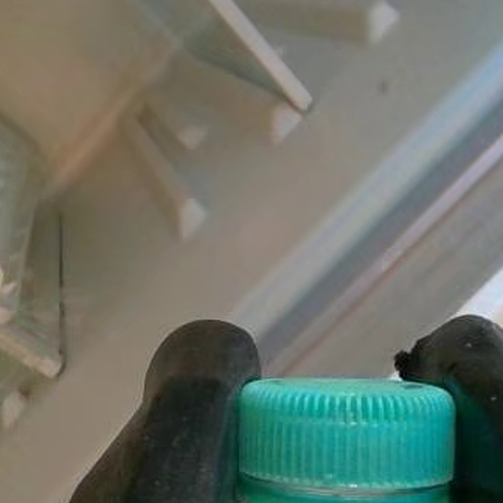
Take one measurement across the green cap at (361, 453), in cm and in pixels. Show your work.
True span ≈ 2.6 cm
Endpoints: (241, 453), (452, 453)
Span in the image = 452 - 241 = 211 px
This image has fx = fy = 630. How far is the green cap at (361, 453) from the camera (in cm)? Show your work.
Depth = focal length × true span / span in the image = 630 × 2.6 / 211 = 7.8 cm
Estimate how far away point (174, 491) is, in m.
0.061
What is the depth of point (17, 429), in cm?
27.4
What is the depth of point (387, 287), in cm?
18.0
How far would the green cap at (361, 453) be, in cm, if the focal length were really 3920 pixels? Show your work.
Depth = focal length × true span / span in the image = 3920 × 2.6 / 211 = 48.3 cm
